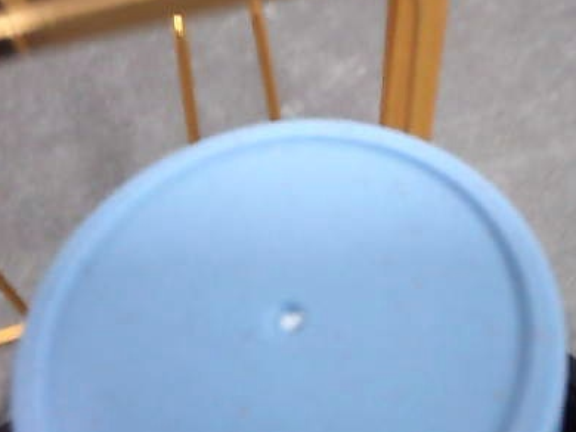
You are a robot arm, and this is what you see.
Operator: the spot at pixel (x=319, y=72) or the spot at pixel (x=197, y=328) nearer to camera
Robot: The spot at pixel (x=197, y=328)
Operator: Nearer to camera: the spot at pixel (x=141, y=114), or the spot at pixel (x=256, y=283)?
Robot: The spot at pixel (x=256, y=283)
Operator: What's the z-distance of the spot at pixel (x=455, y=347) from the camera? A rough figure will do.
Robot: Approximately 71 millimeters
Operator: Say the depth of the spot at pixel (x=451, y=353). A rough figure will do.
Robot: Approximately 71 millimeters
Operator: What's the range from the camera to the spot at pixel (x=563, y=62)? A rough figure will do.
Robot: Approximately 357 millimeters
